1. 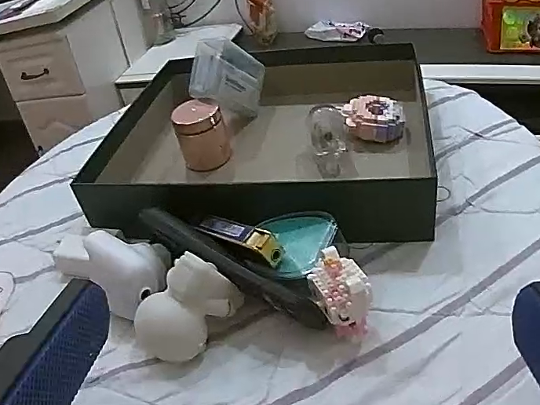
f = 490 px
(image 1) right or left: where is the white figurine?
left

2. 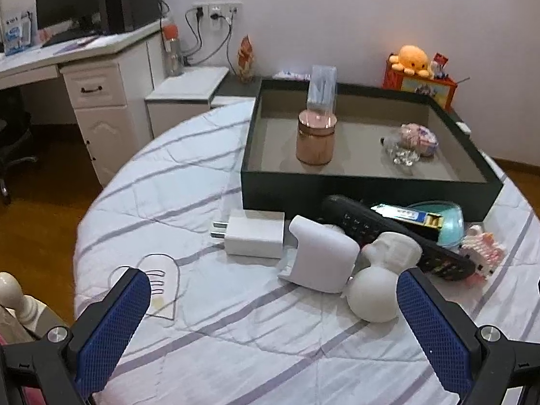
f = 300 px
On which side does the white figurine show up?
right

